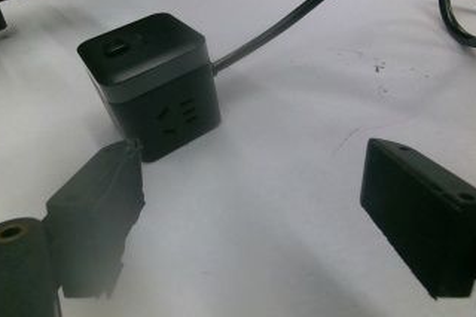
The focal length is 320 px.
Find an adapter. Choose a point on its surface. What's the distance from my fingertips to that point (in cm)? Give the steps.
Where the fingertips would meet: pixel (249, 156), depth: about 11.2 cm
Adapter: pixel (146, 60), depth: about 15.8 cm
Ahead = object depth - fingertip depth = 15.8 - 11.2 = 4.6 cm
Right of the fingertips: about -4.7 cm
Down from the fingertips: about -4.5 cm
Distance = sqrt(ahead^2 + right^2 + down^2) = sqrt(4.6^2 + (-4.7)^2 + (-4.5)^2) = 8.0 cm
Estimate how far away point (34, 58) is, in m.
0.315
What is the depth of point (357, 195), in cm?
15.4
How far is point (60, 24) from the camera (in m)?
0.366
